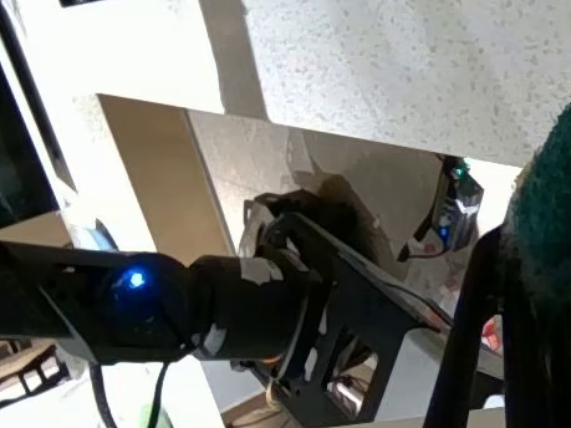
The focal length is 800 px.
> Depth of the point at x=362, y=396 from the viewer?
Looking through the camera, the point at x=362, y=396 is about 63.1 cm away.
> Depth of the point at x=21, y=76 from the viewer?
Looking through the camera, the point at x=21, y=76 is about 144.5 cm away.
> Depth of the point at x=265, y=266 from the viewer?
Looking through the camera, the point at x=265, y=266 is about 67.4 cm away.
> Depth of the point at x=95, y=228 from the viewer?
Looking through the camera, the point at x=95, y=228 is about 150.4 cm away.
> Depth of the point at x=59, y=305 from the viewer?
Looking through the camera, the point at x=59, y=305 is about 57.0 cm away.
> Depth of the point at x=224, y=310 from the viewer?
Looking through the camera, the point at x=224, y=310 is about 63.7 cm away.
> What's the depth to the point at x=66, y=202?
The camera sees the point at x=66, y=202 at a depth of 156.7 cm.
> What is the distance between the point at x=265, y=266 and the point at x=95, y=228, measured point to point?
The distance separating the point at x=265, y=266 and the point at x=95, y=228 is roughly 88.5 cm.
